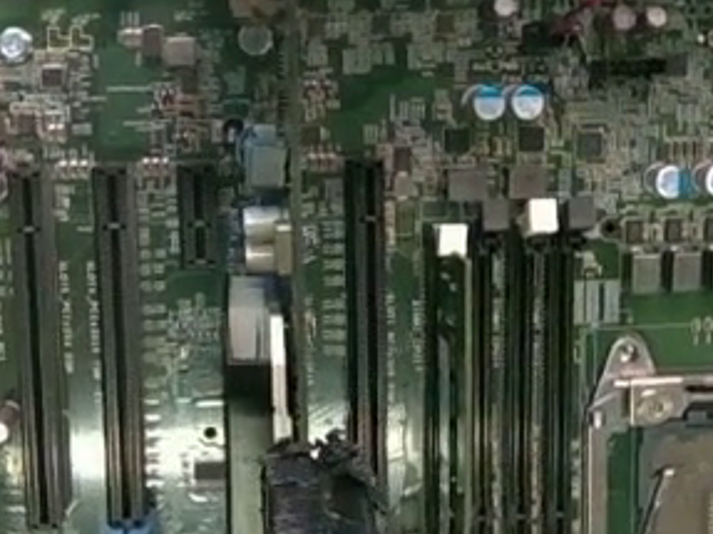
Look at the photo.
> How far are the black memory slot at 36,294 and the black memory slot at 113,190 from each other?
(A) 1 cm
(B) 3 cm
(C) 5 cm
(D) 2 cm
B
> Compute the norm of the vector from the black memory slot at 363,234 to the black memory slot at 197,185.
4 cm
